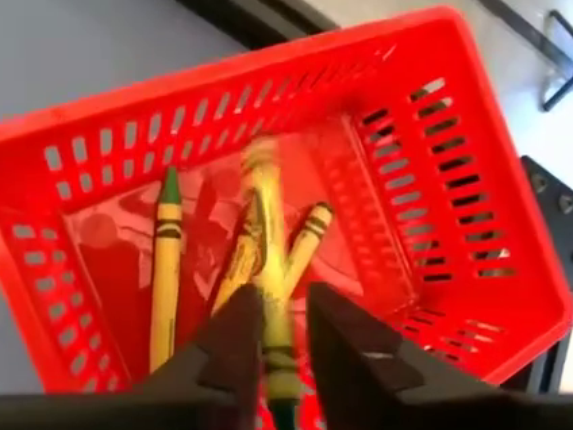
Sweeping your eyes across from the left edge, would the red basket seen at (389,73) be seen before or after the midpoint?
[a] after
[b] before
[a]
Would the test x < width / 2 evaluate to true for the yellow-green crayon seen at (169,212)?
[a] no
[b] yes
[b]
